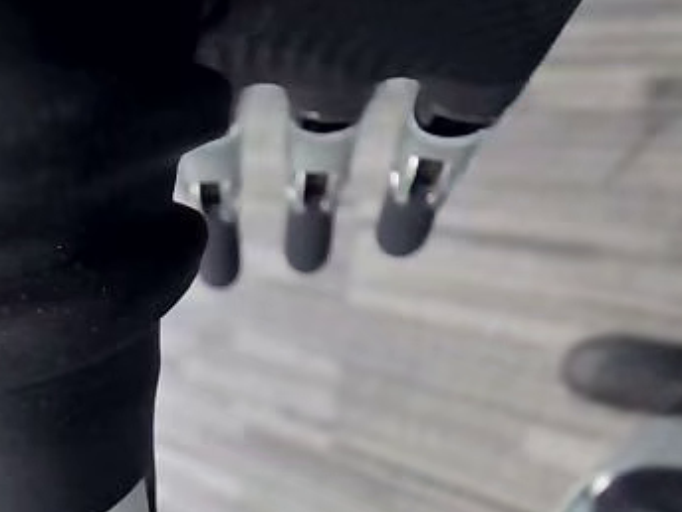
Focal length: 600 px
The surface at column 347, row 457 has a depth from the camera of 67.0 centimeters.
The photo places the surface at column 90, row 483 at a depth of 6.1 centimeters.
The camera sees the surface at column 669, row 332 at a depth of 51.7 centimeters.
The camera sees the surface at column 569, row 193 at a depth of 53.9 centimeters.
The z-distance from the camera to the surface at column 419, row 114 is 14.3 centimeters.
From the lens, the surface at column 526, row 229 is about 55.7 centimeters away.
